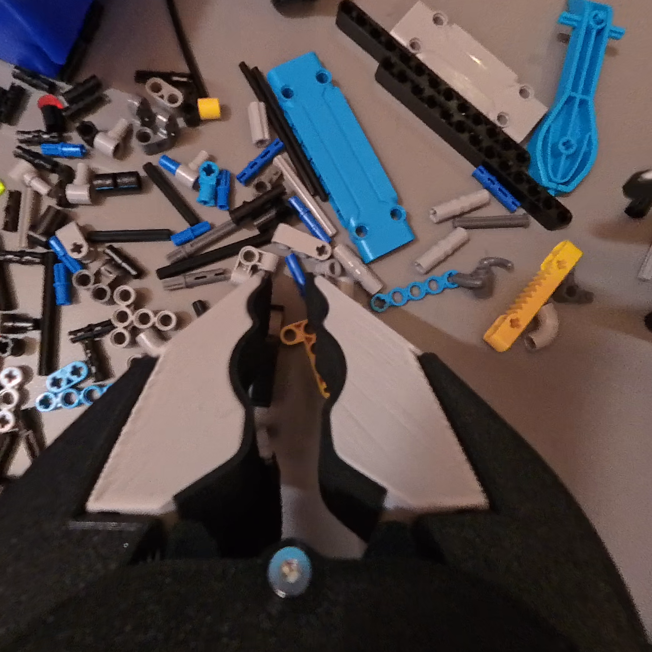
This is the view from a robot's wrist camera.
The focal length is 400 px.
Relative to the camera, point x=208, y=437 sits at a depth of 7.3 cm.
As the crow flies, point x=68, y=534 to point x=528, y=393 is 16.6 cm.
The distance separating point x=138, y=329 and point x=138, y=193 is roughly 5.5 cm.
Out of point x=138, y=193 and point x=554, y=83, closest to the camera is point x=138, y=193.
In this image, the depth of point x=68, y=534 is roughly 5.7 cm.
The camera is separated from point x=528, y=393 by 17.1 cm.
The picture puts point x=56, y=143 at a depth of 14.6 cm.
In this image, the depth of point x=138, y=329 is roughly 14.7 cm.
